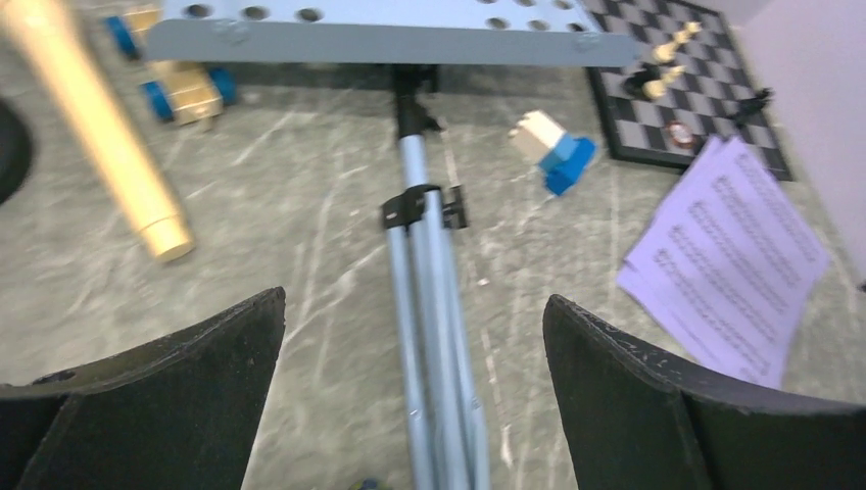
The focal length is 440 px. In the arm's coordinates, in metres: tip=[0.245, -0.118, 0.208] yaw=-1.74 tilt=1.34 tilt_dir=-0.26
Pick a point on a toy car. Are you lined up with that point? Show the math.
Toy car: pixel (190, 92)
Where the gripper would land if it went straight down: (324, 379)
Gap right in the picture ~ -0.130 m
Gap up in the picture ~ 0.203 m
Picture right, in the arm's axes = (cos(yaw), sin(yaw)) = (cos(-1.74), sin(-1.74)) = (-0.168, -0.986)
Picture up, in the arm's axes = (-sin(yaw), cos(yaw)) = (0.986, -0.168)
Move = gap right * picture right + gap up * picture up = -0.130 * (-0.168, -0.986) + 0.203 * (0.986, -0.168) = (0.222, 0.094) m
Target = tip + move = (0.245, -0.118) + (0.222, 0.094) = (0.467, -0.024) m
Distance to move = sqrt(0.222**2 + 0.094**2) = 0.241 m
Lined up (within 0.02 m)? 0.241 >= 0.02, so no
